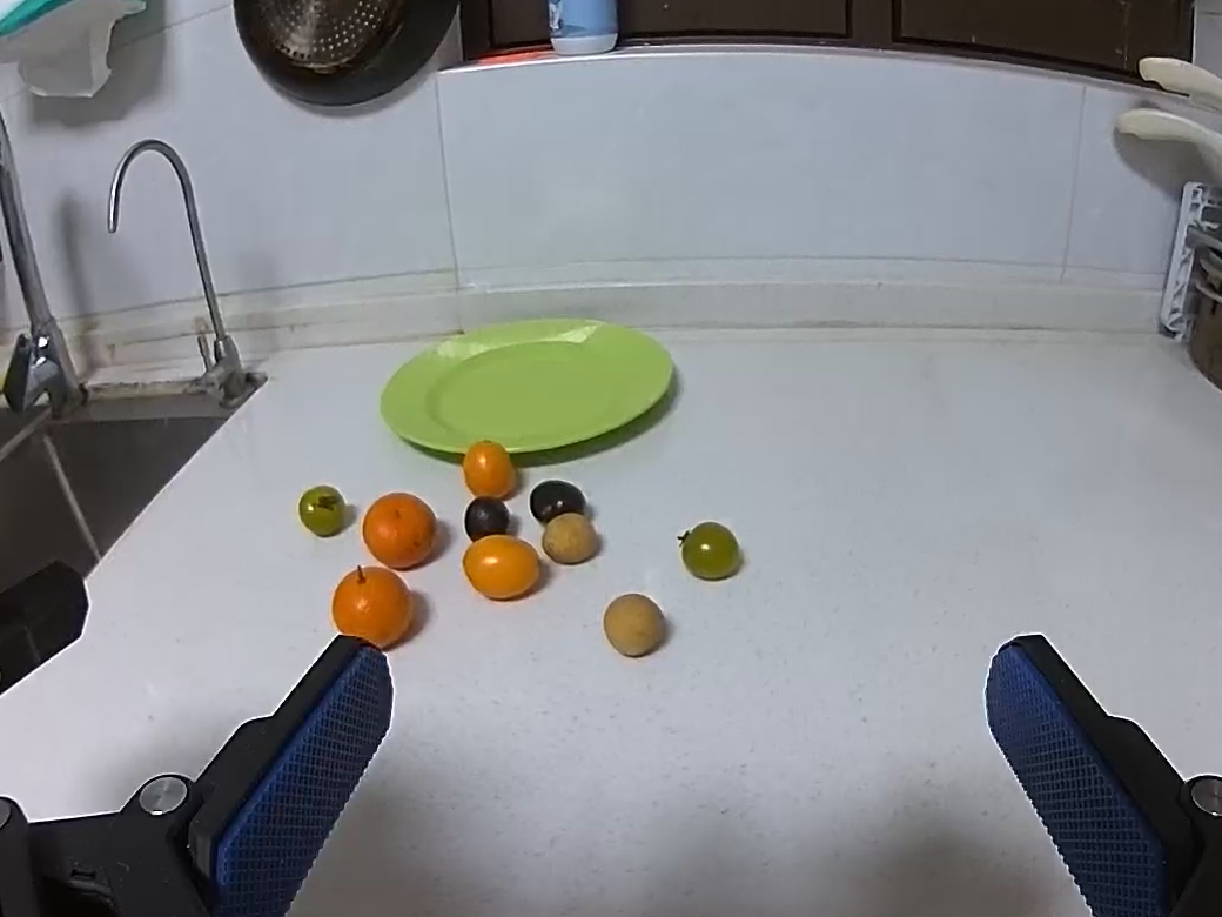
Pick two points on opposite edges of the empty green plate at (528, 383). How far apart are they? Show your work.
Actual size: about 21.4 cm
Edge pixels: (383, 421), (671, 357)
Size in the image = sqrt((671 - 383)^2 + (421 - 357)^2) = 295 px
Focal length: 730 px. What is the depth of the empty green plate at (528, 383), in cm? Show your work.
Distance from the camera = focal length * actual size / size in the image = 730 * 21.4 / 295 = 53.0 cm
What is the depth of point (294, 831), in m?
0.071
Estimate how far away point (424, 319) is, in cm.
63.5
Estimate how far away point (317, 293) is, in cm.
63.2
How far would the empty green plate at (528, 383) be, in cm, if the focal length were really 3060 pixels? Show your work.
Distance from the camera = focal length * actual size / size in the image = 3060 * 21.4 / 295 = 222.0 cm
